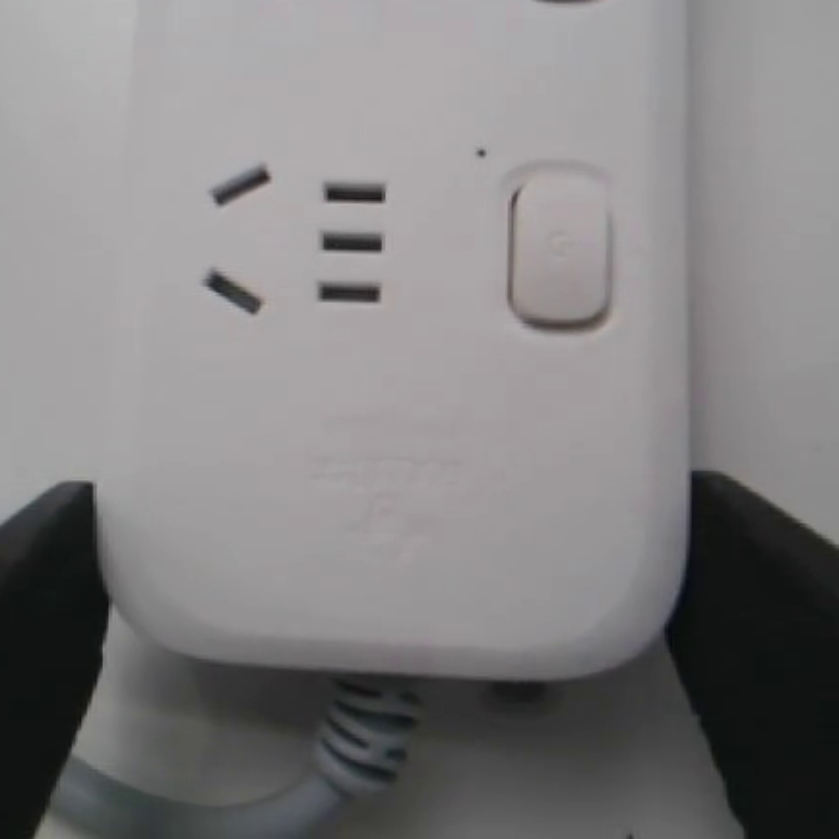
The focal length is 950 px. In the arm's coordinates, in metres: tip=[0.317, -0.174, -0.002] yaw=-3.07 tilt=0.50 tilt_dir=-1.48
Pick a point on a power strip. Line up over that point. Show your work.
Power strip: at (392, 295)
Going straight down, the gripper lands at: (391, 585)
Gap right in the picture ≈ 0.001 m
Gap up in the picture ≈ 0.035 m
Picture right, in the arm's axes = (cos(yaw), sin(yaw)) = (cos(-3.07), sin(-3.07)) = (-0.997, -0.072)
Picture up, in the arm's axes = (-sin(yaw), cos(yaw)) = (0.072, -0.997)
Move = gap right × picture right + gap up × picture up = 0.001 × (-0.997, -0.072) + 0.035 × (0.072, -0.997) = (0.002, -0.035) m
Goal = tip + move = (0.317, -0.174) + (0.002, -0.035) = (0.319, -0.209) m
Distance to move = √(0.002² + (-0.035)²) = 0.035 m
Lined up to begin with (within 0.02 m)? 0.035 ≥ 0.02, so no
